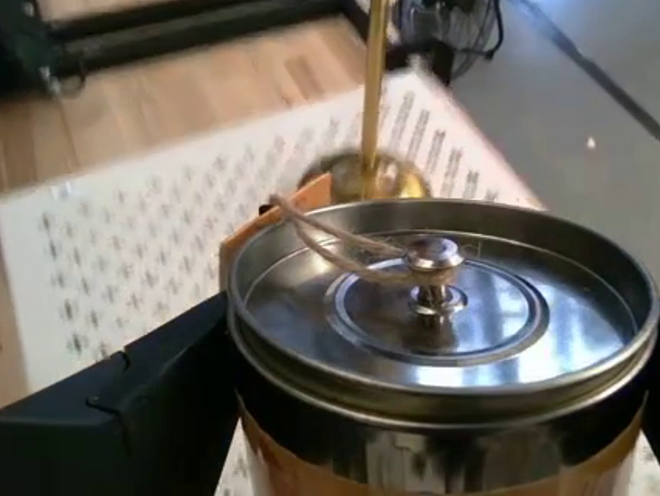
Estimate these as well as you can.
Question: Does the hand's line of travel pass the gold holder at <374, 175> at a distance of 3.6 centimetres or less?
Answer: Yes.

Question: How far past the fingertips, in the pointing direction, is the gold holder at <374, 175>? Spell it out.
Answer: Twelve centimetres.

